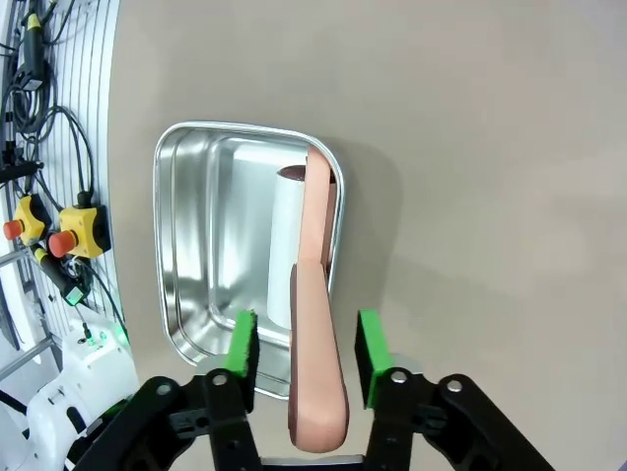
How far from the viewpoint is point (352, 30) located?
20.8 cm

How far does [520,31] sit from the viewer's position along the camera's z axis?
0.17 meters

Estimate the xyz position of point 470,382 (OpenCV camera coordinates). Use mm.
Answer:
(53, 49, 105)

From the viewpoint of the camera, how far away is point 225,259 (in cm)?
29.0

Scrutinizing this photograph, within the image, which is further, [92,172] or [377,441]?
[92,172]

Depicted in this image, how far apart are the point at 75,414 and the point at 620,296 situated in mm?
762

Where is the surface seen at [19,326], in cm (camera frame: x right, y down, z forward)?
(-86.1, 26.0, 76.7)

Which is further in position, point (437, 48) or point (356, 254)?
point (356, 254)

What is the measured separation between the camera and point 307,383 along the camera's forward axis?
112 millimetres

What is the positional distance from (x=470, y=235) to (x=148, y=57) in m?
0.29

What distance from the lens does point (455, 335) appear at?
0.24 meters

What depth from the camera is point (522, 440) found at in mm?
77

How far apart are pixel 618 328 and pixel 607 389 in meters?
0.06

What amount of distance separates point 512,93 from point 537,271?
0.12 metres

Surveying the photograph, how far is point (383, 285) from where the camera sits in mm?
252

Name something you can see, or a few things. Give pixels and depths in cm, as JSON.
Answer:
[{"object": "white block", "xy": [284, 246], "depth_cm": 21.3}, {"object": "pink handle", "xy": [315, 294], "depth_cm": 16.1}, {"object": "pan", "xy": [166, 246], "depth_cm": 24.5}]

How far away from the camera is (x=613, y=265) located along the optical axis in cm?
19.0

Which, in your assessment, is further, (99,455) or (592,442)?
(592,442)
